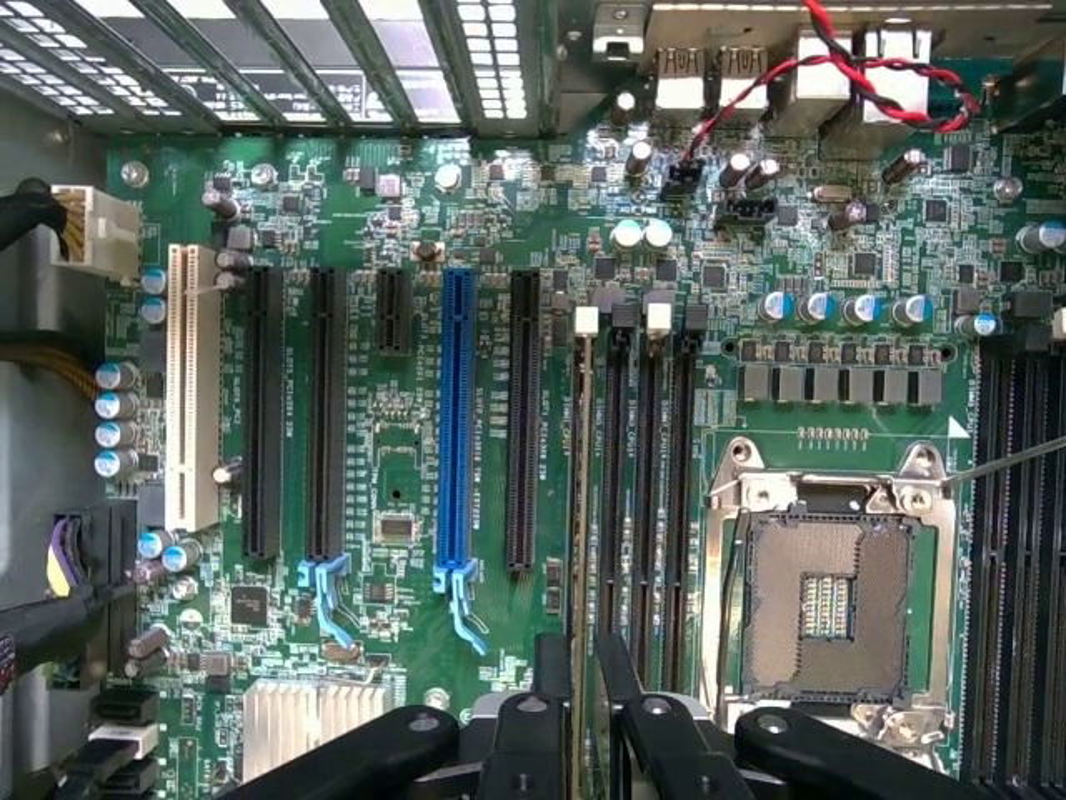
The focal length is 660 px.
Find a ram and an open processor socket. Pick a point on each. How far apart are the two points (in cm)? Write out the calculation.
Ram: pixel (580, 499), depth ≈ 20.1 cm
Open processor socket: pixel (830, 600), depth ≈ 20.3 cm
Offset across the image ≈ 8.5 cm
Depth offset = 20.3 - 20.1 = 0.2 cm
Total distance = sqrt(offset across the image^2 + depth offset^2) = sqrt(8.5^2 + 0.2^2) = 8.5 cm
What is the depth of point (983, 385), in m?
0.200
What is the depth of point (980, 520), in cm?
20.0
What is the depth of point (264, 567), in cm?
21.1
